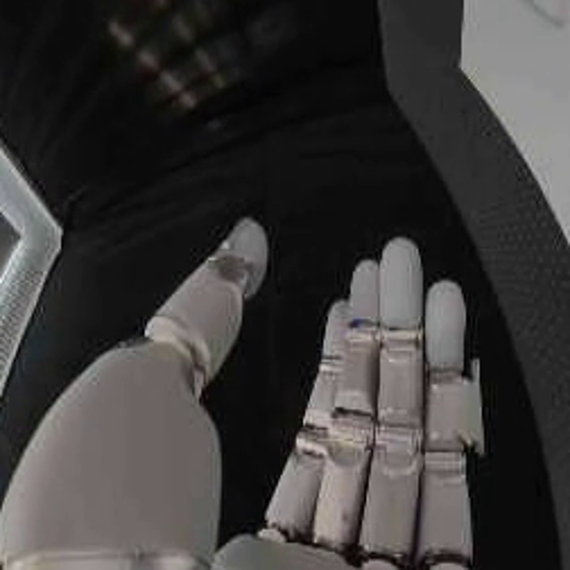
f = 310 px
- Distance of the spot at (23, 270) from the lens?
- 130.1 centimeters
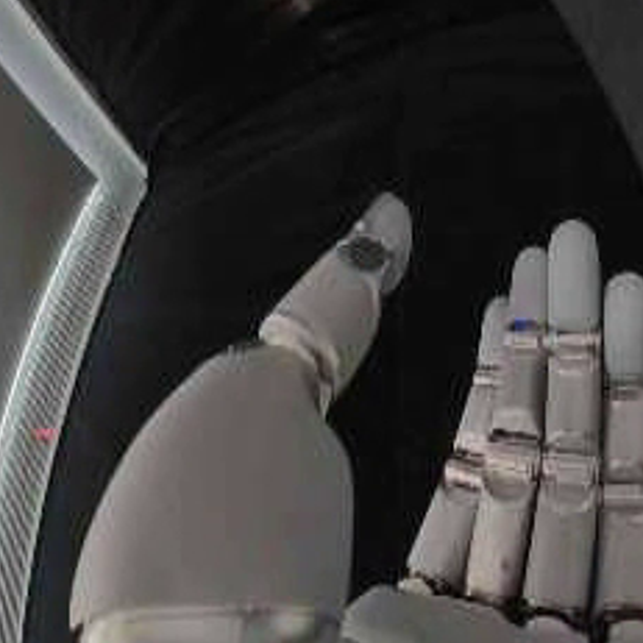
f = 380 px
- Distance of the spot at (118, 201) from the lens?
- 167.2 centimeters
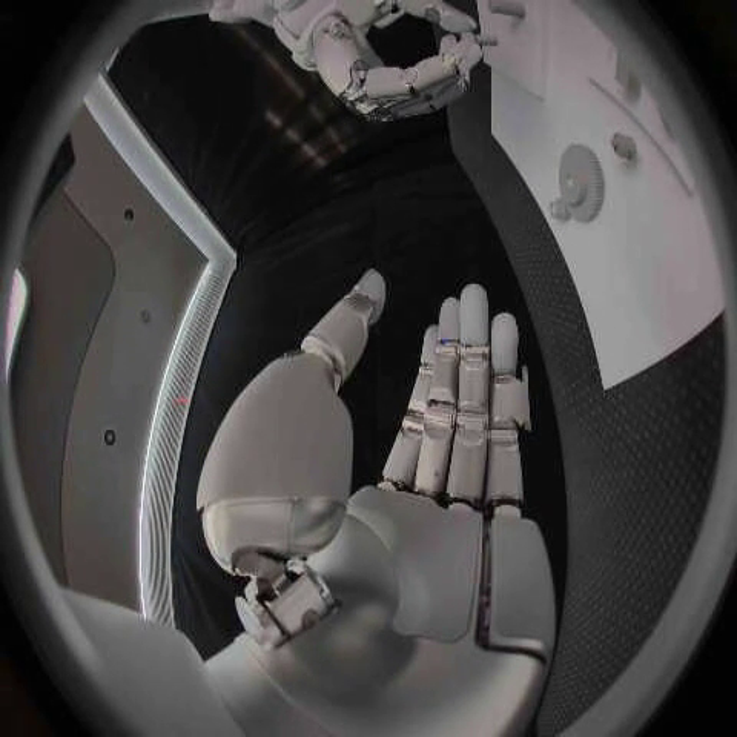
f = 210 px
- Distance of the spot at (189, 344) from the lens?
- 120.7 centimeters
